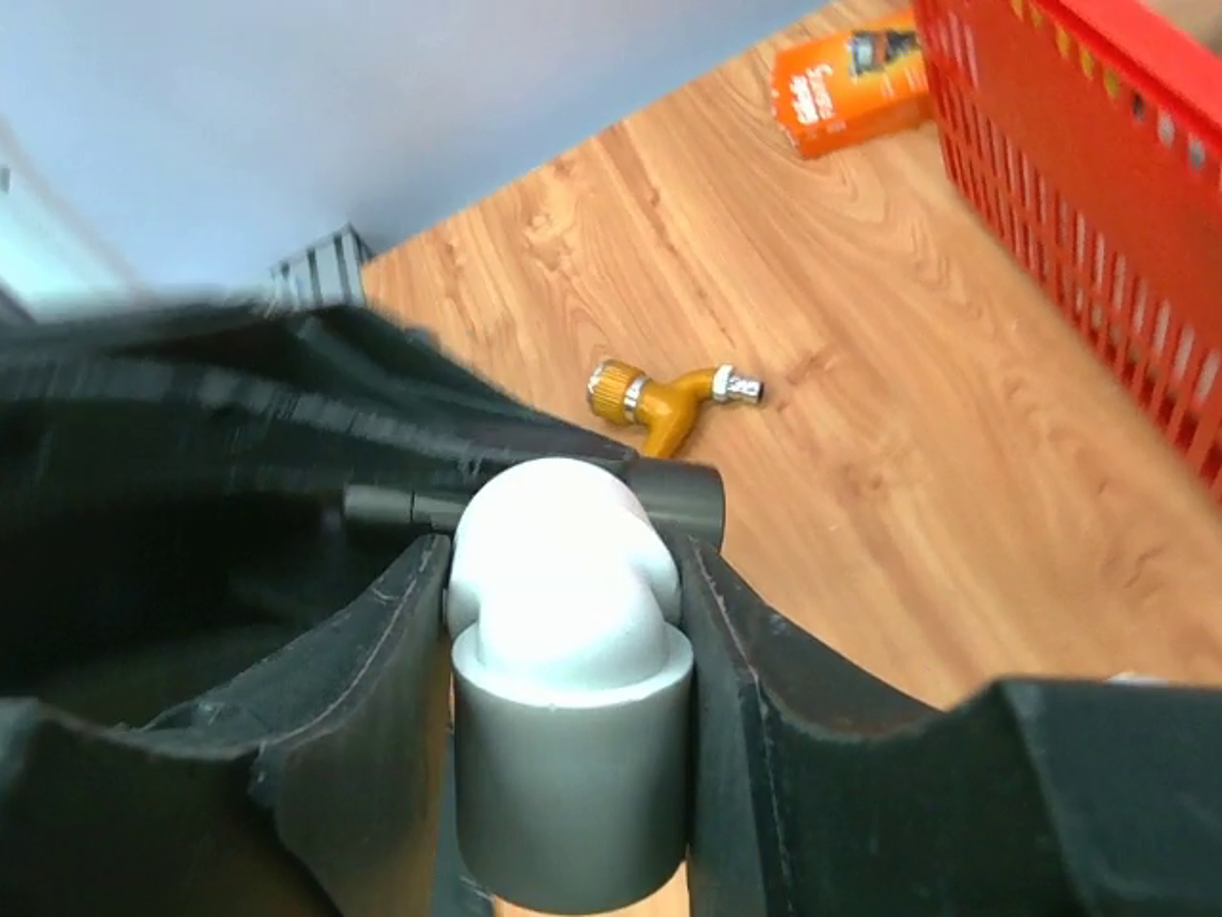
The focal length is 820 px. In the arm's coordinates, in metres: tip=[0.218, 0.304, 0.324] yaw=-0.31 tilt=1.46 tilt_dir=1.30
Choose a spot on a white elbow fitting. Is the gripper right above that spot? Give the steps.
White elbow fitting: at (558, 591)
Going straight down, the gripper lands at: (531, 552)
Error right in the image: about 0.016 m
Error up in the image: about -0.022 m
Image right, in the arm's axes = (cos(yaw), sin(yaw)) = (cos(-0.31), sin(-0.31)) = (0.952, -0.305)
Image up, in the arm's axes = (-sin(yaw), cos(yaw)) = (0.305, 0.952)
Move = error right * image right + error up * image up = 0.016 * (0.952, -0.305) + (-0.022) * (0.305, 0.952) = (0.009, -0.026) m
New position = tip + move = (0.218, 0.304) + (0.009, -0.026) = (0.227, 0.278) m
Length of the move = sqrt(0.009^2 + (-0.026)^2) = 0.028 m
Lined up (within 0.02 m)? 0.028 >= 0.02, so no
